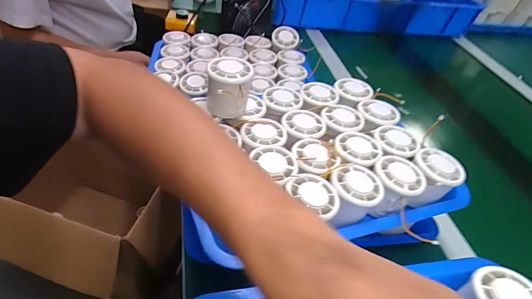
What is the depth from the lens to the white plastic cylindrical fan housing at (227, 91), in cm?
41.1
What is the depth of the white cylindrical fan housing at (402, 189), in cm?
38.7
